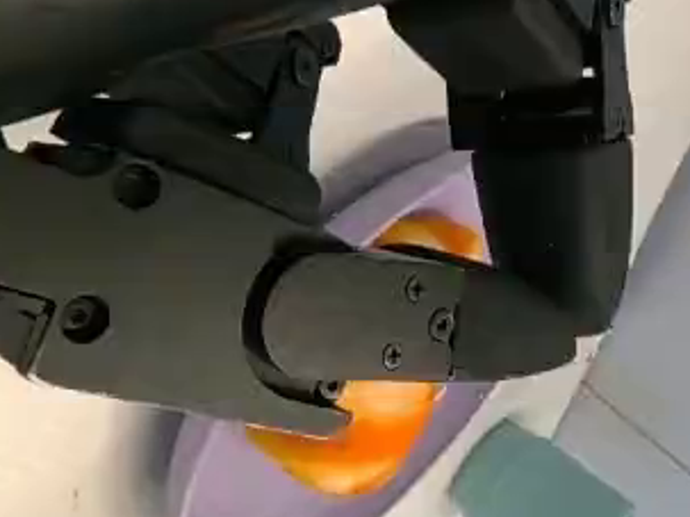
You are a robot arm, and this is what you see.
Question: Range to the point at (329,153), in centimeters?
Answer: I'd estimate 27.3 cm.

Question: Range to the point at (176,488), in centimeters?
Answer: I'd estimate 28.2 cm.

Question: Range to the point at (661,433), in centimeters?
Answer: I'd estimate 59.2 cm.

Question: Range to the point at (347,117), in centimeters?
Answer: I'd estimate 27.0 cm.

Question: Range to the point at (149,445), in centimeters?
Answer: I'd estimate 30.3 cm.

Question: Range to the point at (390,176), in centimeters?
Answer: I'd estimate 30.0 cm.

